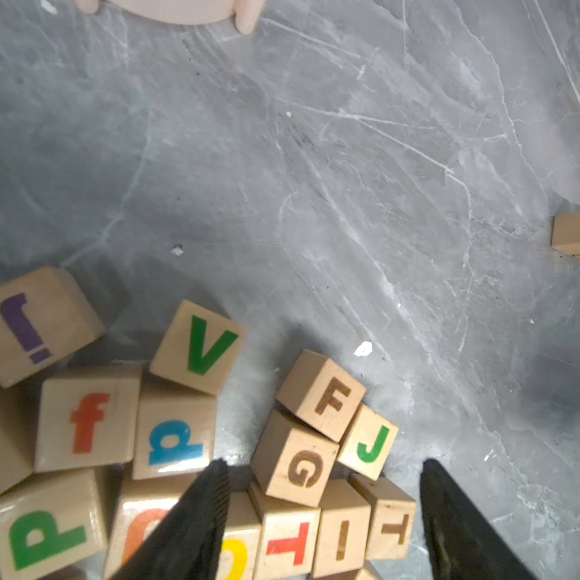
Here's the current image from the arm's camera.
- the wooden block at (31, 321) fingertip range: 10.9 centimeters
